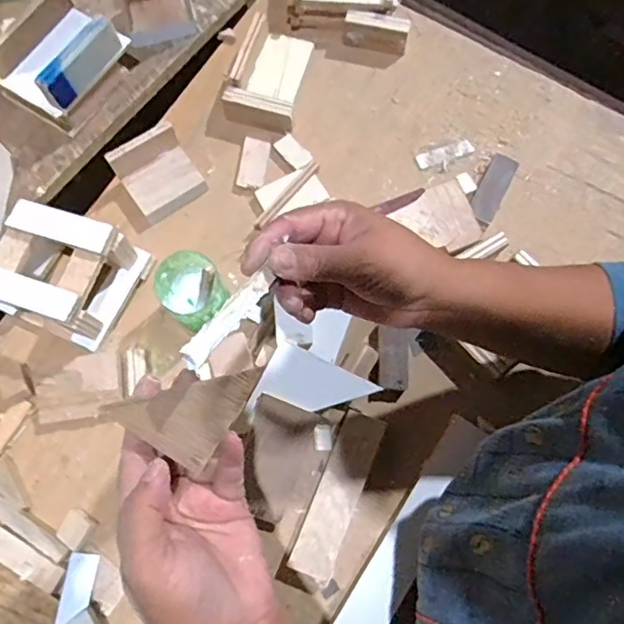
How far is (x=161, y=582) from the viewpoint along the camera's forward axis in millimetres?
269

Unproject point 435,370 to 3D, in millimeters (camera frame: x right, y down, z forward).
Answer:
(118, 56, 528)

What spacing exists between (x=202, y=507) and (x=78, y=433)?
0.807ft

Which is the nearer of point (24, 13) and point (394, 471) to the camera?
point (394, 471)

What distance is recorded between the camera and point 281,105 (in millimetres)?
565

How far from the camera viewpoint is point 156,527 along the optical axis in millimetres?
278

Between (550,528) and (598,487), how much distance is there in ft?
0.103

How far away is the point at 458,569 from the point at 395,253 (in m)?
0.199

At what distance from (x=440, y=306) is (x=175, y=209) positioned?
1.076 ft

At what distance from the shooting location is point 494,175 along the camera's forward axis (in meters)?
0.559

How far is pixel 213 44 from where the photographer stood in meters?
0.651

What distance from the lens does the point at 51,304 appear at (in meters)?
0.459

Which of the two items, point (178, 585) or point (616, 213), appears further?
point (616, 213)

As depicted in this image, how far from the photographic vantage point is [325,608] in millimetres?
474

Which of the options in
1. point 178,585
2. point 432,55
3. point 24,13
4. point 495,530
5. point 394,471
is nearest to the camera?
point 178,585

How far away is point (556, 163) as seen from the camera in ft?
1.926

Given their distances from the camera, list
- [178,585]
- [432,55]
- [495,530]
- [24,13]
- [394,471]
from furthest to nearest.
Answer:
[432,55], [24,13], [394,471], [495,530], [178,585]

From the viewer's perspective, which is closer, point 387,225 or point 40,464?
point 387,225

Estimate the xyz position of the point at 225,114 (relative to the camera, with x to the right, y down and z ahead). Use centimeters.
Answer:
(-9.6, -21.7, 60.7)

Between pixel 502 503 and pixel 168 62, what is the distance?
553 millimetres

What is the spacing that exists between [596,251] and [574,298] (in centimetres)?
23.2

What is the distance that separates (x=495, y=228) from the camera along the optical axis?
1.841 ft

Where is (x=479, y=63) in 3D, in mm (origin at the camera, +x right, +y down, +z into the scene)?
(188, -280, 621)
